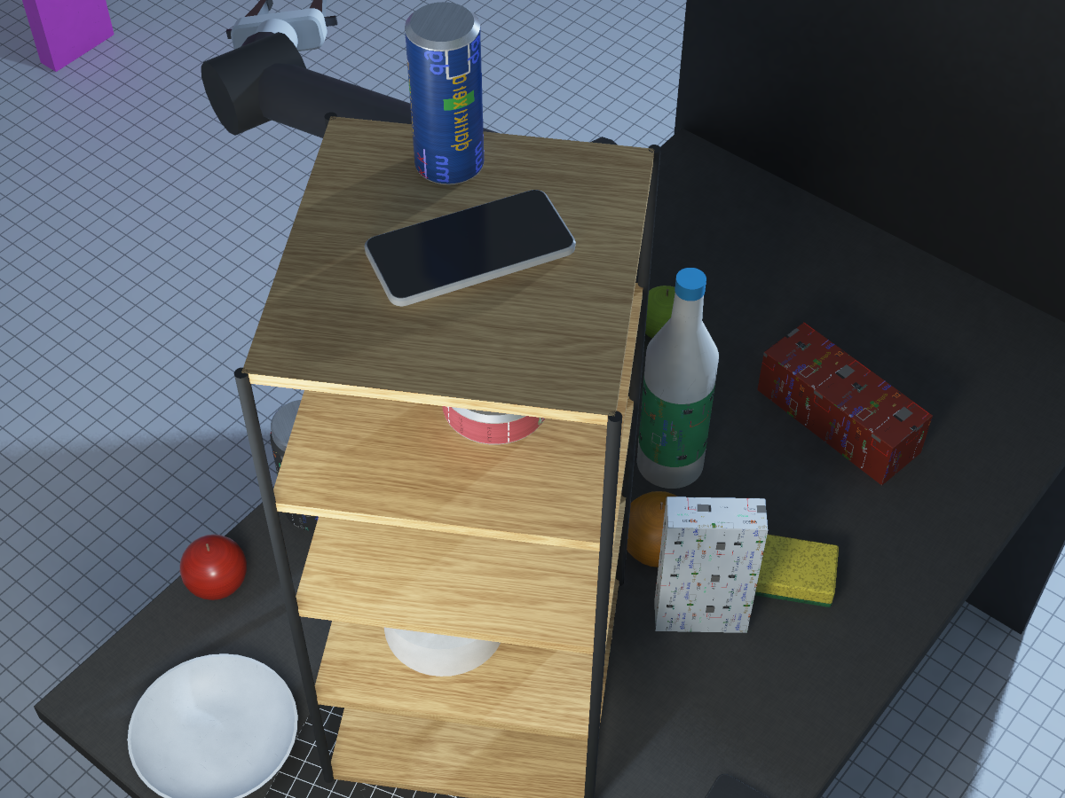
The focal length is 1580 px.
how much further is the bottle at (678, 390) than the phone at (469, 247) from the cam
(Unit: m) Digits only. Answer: 0.50
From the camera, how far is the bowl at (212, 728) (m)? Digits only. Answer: 1.58
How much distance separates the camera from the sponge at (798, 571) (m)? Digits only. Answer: 1.68
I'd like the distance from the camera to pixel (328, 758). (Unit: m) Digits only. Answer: 1.52
